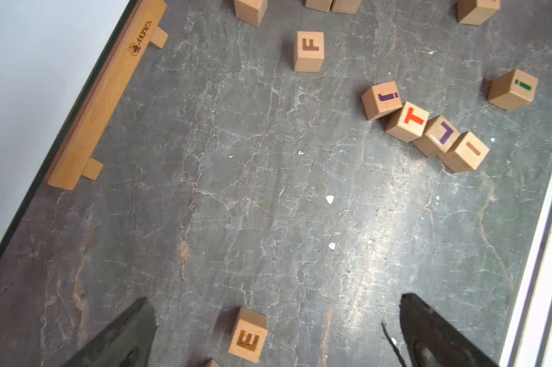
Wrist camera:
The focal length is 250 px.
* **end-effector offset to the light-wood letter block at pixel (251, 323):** left 0.02m, down 0.14m and forward 0.09m
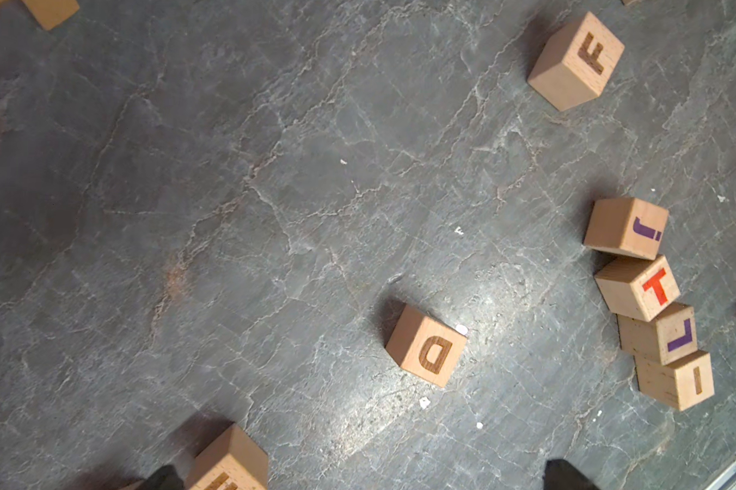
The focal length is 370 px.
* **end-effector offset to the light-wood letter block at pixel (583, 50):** right 0.12m, up 0.10m and forward 0.16m
